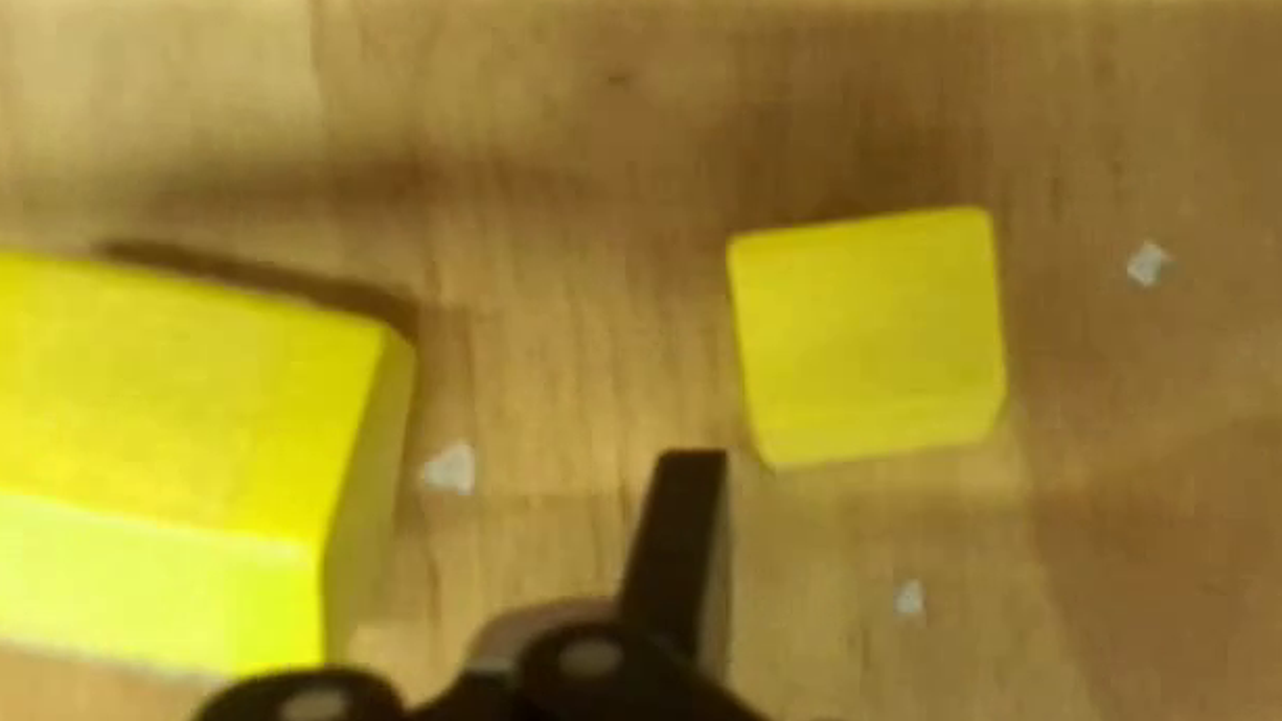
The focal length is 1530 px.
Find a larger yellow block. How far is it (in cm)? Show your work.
Position in the image: (141, 462)
Edge pixels: (100, 659), (177, 272)
Apparent size = sqrt((177 - 100)^2 + (659 - 272)^2) = 395 px
Actual size ≈ 4.1 cm
Depth = focal length * actual size / apparent size = 1530 * 4.1 / 395 = 15.9 cm
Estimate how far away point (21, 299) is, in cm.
15.6
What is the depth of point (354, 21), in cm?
17.1
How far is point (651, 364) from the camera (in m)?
0.184
